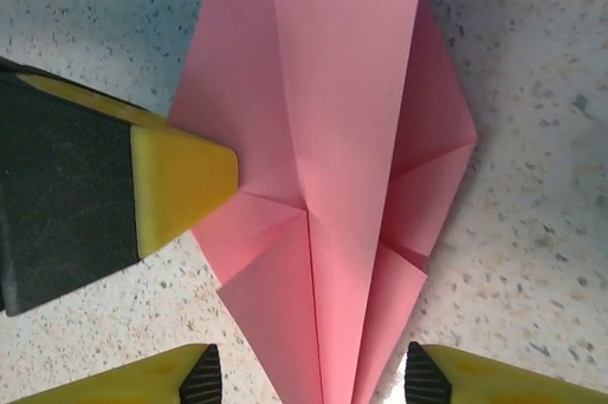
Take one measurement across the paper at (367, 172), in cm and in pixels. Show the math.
Actual size ~ 7.3 cm
Edge pixels: (232, 199), (470, 153)
Size in pixels = sqrt((470 - 232)**2 + (199 - 153)**2) = 242 px
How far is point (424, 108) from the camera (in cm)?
13.5
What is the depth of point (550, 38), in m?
0.124
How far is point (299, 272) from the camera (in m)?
0.148
